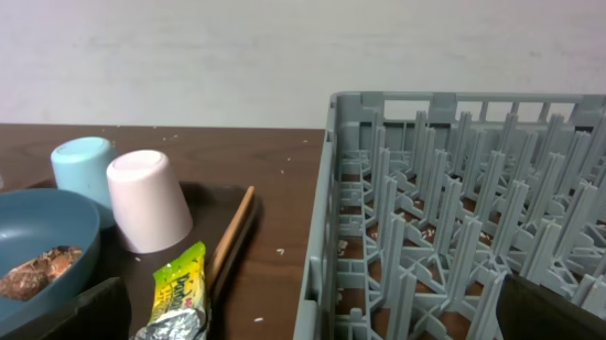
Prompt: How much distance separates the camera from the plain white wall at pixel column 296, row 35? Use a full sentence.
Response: The estimated depth of the plain white wall at pixel column 296, row 35 from the camera is 53.8 cm.

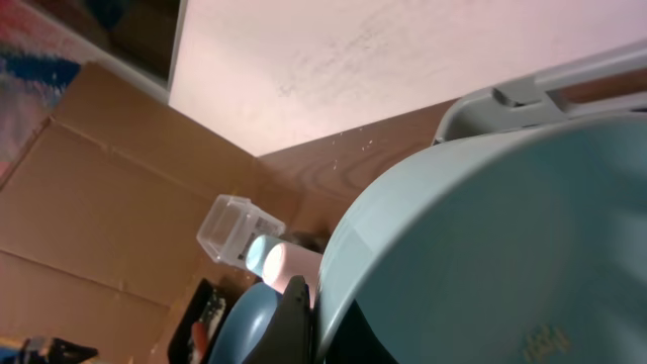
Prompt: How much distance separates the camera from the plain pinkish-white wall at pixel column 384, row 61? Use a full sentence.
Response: The estimated depth of the plain pinkish-white wall at pixel column 384, row 61 from the camera is 42.9 cm.

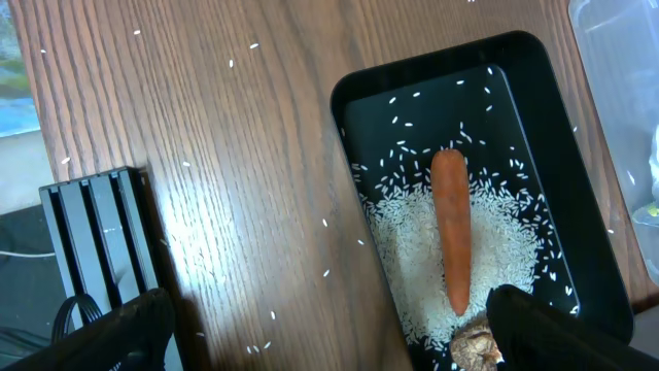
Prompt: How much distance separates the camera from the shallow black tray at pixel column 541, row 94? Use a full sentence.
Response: The estimated depth of the shallow black tray at pixel column 541, row 94 from the camera is 27.7 cm.

